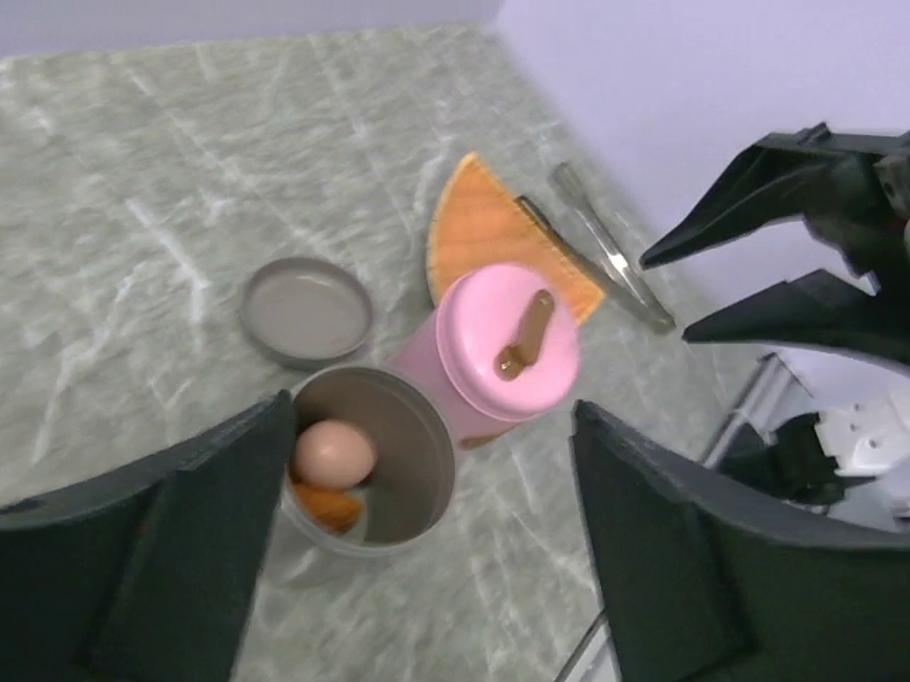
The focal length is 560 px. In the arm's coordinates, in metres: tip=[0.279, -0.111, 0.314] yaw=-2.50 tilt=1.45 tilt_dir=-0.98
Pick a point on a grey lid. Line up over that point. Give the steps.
Grey lid: pixel (304, 306)
Where the gripper would land: (300, 533)
Error right in the picture ≈ -0.002 m
Error up in the picture ≈ 0.223 m
Picture right, in the arm's axes = (cos(yaw), sin(yaw)) = (cos(-2.50), sin(-2.50)) = (-0.801, -0.598)
Picture up, in the arm's axes = (-sin(yaw), cos(yaw)) = (0.598, -0.801)
Move = error right × picture right + error up × picture up = -0.002 × (-0.801, -0.598) + 0.223 × (0.598, -0.801) = (0.135, -0.177) m
Goal = tip + move = (0.279, -0.111) + (0.135, -0.177) = (0.414, -0.288) m
Length of the move = √(0.135² + (-0.177)²) = 0.223 m
Lined up already (within 0.02 m)? 0.223 ≥ 0.02, so no
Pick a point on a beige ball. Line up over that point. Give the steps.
Beige ball: pixel (336, 455)
Where the gripper would land: (300, 533)
Error right in the picture ≈ 0.029 m
Error up in the picture ≈ 0.068 m
Picture right, in the arm's axes = (cos(yaw), sin(yaw)) = (cos(-2.50), sin(-2.50)) = (-0.801, -0.598)
Picture up, in the arm's axes = (-sin(yaw), cos(yaw)) = (0.598, -0.801)
Move = error right × picture right + error up × picture up = 0.029 × (-0.801, -0.598) + 0.068 × (0.598, -0.801) = (0.017, -0.072) m
Goal = tip + move = (0.279, -0.111) + (0.017, -0.072) = (0.296, -0.183) m
Length of the move = √(0.017² + (-0.072)²) = 0.074 m
Lined up already (within 0.02 m)? 0.074 ≥ 0.02, so no
